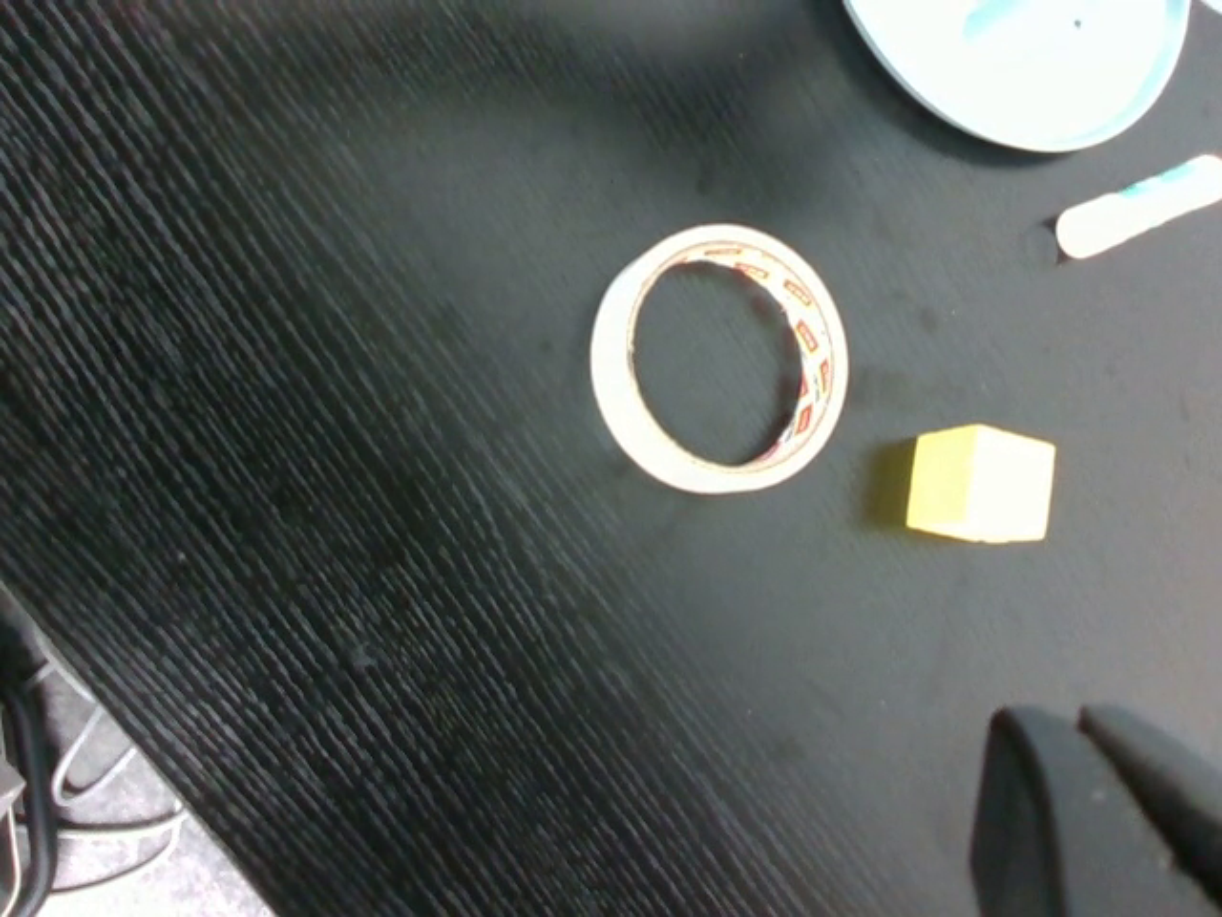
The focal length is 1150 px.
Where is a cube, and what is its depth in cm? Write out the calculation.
Pixel: (978, 484)
Edges: (973, 542), (986, 426)
Size in pixels = √((986 - 973)² + (542 - 426)²) = 117 px
Physical size ≈ 4.6 cm
Distance = focal length × physical size / size in pixels = 1150 × 4.6 / 117 = 45.2 cm
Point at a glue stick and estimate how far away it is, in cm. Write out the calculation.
Pixel: (1144, 209)
Edges: (1133, 184), (1150, 228)
Size in pixels = √((1150 - 1133)² + (228 - 184)²) = 47 px
Physical size ≈ 2.2 cm
Distance = focal length × physical size / size in pixels = 1150 × 2.2 / 47 = 53.8 cm
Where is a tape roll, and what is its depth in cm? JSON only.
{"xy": [716, 356], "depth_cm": 45.3}
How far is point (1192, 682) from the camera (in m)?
0.538
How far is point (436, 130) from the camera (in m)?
0.415
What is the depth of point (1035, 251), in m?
0.520
